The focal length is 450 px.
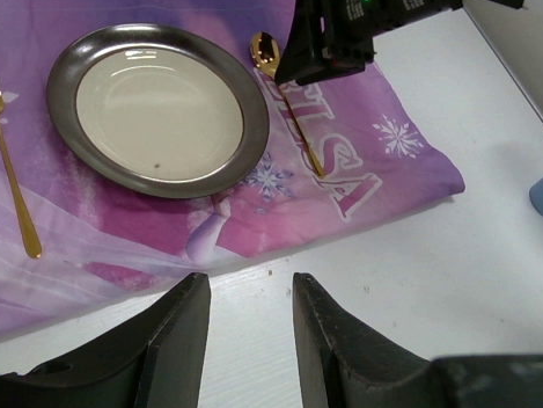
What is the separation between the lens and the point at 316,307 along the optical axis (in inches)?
4.19

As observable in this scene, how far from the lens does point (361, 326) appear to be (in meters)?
0.096

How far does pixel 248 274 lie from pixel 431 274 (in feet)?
0.720

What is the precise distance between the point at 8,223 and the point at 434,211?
1.526ft

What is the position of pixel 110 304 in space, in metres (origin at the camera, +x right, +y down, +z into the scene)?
(-0.138, 0.086, 0.381)

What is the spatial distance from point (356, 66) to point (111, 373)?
0.473m

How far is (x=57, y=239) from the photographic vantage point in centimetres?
38.3

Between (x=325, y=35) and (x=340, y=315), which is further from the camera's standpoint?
(x=325, y=35)

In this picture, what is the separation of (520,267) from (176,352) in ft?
1.915

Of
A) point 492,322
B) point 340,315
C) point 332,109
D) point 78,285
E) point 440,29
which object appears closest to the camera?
point 340,315

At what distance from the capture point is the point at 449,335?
48.3cm

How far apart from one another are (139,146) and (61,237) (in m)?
0.119

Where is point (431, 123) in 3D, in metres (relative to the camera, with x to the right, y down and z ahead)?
(0.225, -0.113, 0.647)

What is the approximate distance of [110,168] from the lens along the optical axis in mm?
409

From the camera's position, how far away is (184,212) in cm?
43.1

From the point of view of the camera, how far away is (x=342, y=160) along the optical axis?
539mm

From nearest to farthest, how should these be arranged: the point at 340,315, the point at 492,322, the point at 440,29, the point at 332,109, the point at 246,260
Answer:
the point at 340,315
the point at 246,260
the point at 492,322
the point at 332,109
the point at 440,29

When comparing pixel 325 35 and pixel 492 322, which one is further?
pixel 492 322

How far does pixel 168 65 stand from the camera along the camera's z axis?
1.675ft

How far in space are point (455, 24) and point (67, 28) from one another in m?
0.629

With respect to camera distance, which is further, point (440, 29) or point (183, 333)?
point (440, 29)

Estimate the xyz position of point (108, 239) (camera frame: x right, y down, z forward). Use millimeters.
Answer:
(-143, 31, 394)

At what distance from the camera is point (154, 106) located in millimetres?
483
